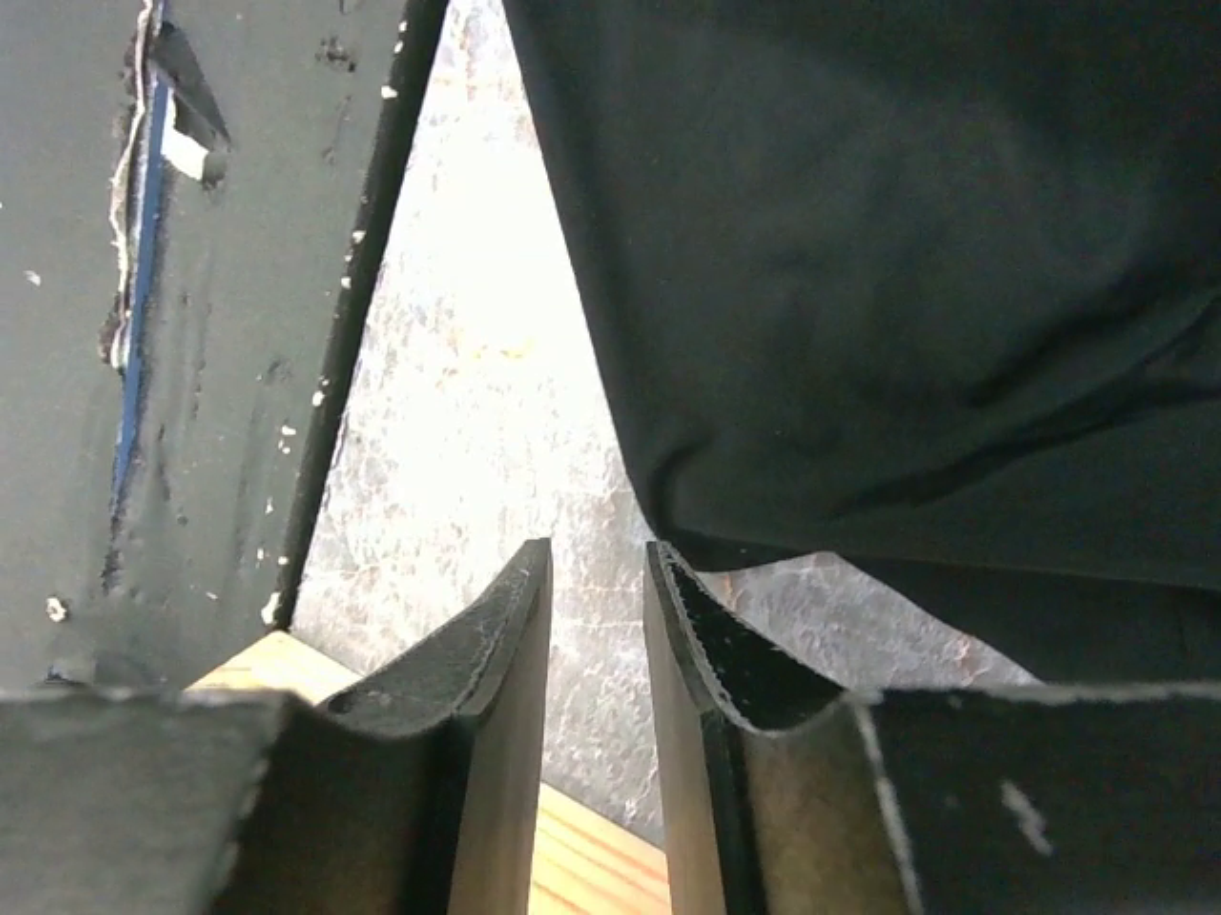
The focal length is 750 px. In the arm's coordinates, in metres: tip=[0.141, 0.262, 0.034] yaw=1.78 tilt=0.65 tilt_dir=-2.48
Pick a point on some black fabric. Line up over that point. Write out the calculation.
Black fabric: pixel (897, 252)
Going straight down, the gripper lands at: (633, 518)
Error right in the picture ~ 0.052 m
Error up in the picture ~ 0.060 m
Picture right, in the arm's axes = (cos(yaw), sin(yaw)) = (cos(1.78), sin(1.78)) = (-0.208, 0.978)
Picture up, in the arm's axes = (-sin(yaw), cos(yaw)) = (-0.978, -0.208)
Move = error right * picture right + error up * picture up = 0.052 * (-0.208, 0.978) + 0.060 * (-0.978, -0.208) = (-0.069, 0.038) m
Target = tip + move = (0.141, 0.262) + (-0.069, 0.038) = (0.072, 0.300) m
Length of the move = sqrt((-0.069)**2 + 0.038**2) = 0.079 m
Lined up to begin with (within 0.02 m)? 0.079 >= 0.02, so no
